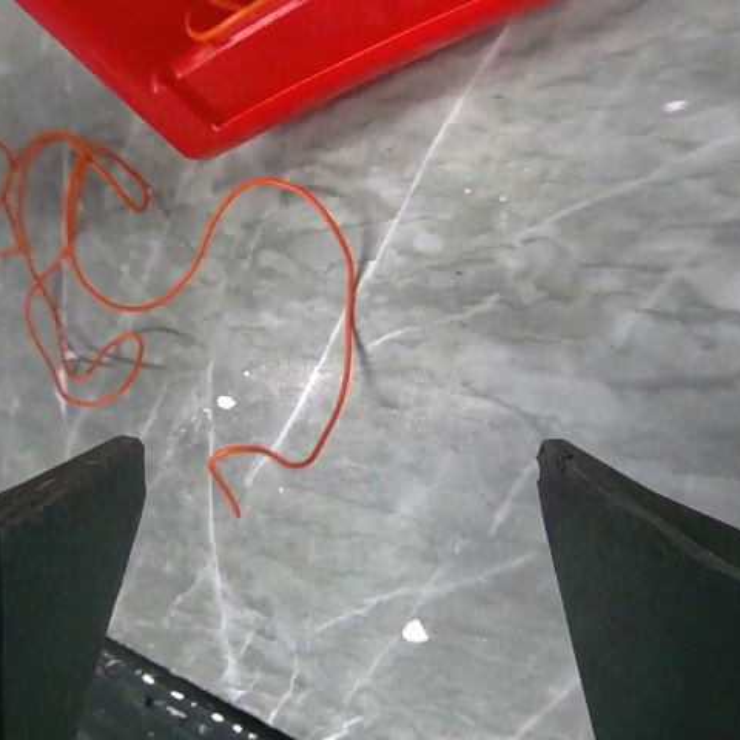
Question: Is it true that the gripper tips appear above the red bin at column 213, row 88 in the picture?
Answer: No.

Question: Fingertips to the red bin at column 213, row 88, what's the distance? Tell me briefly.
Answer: 102 millimeters away.

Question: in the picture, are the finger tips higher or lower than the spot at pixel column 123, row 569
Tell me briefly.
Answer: In the picture, the finger tips appear higher than the spot at pixel column 123, row 569.

